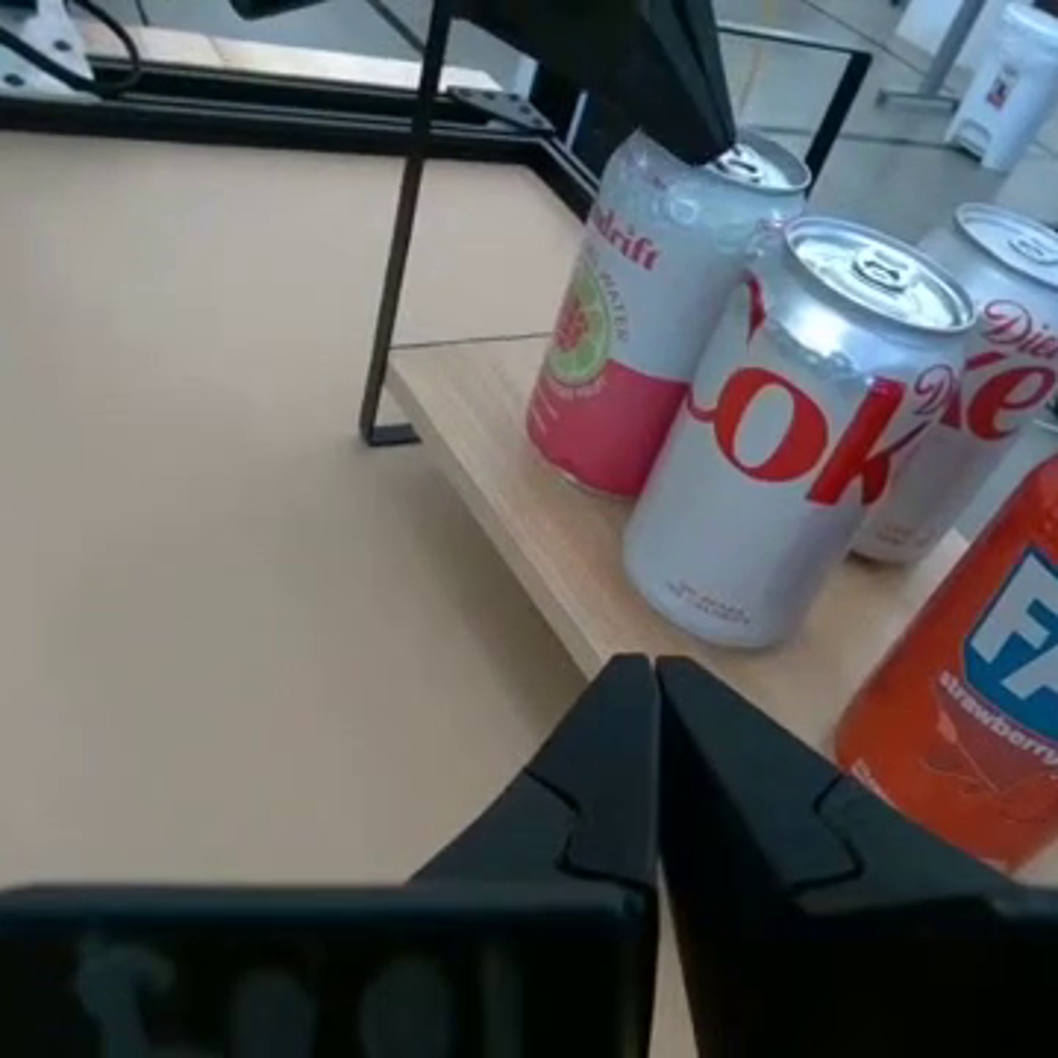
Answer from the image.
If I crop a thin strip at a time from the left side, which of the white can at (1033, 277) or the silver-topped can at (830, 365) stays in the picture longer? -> the white can
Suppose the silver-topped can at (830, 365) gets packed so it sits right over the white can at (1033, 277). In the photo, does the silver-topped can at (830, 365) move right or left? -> right
